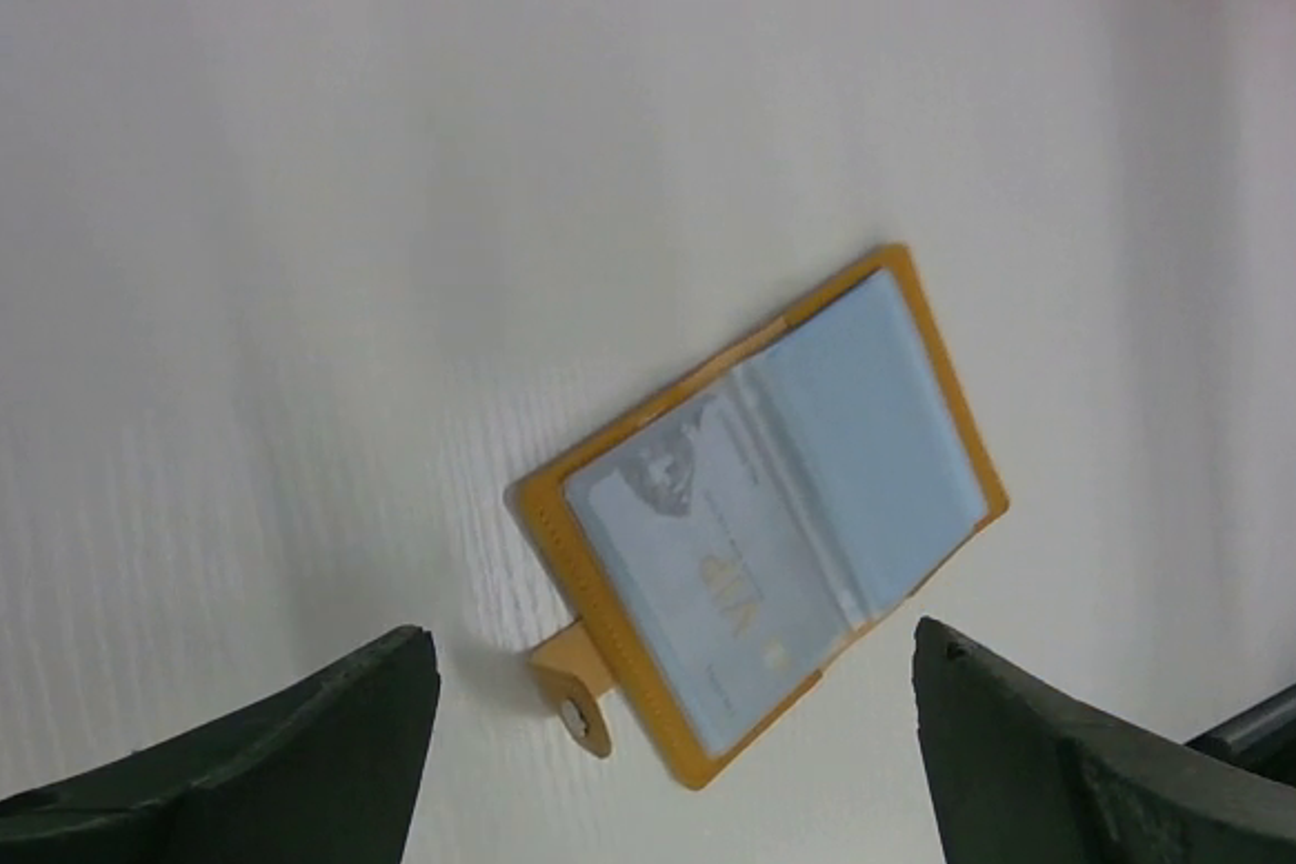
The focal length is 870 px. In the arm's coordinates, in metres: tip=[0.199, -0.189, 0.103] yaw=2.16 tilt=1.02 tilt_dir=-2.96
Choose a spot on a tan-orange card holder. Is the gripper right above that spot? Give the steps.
Tan-orange card holder: at (601, 654)
Going straight down, the gripper lands at: (495, 617)
Error right in the picture ≈ 0.029 m
Error up in the picture ≈ -0.011 m
Picture right, in the arm's axes = (cos(yaw), sin(yaw)) = (cos(2.16), sin(2.16)) = (-0.556, 0.831)
Picture up, in the arm's axes = (-sin(yaw), cos(yaw)) = (-0.831, -0.556)
Move = error right · picture right + error up · picture up = 0.029 · (-0.556, 0.831) + (-0.011) · (-0.831, -0.556) = (-0.007, 0.030) m
Goal = tip + move = (0.199, -0.189) + (-0.007, 0.030) = (0.192, -0.159) m
Length of the move = √((-0.007)² + 0.030²) = 0.031 m
Lined up (within 0.02 m)? 0.031 ≥ 0.02, so no
